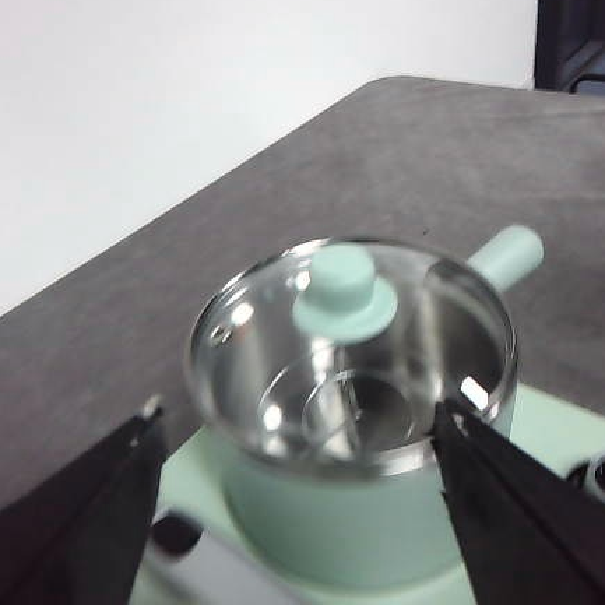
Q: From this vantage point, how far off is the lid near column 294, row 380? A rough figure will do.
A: About 36 centimeters
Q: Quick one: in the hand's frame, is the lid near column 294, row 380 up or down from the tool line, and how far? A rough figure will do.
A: 12 centimeters down
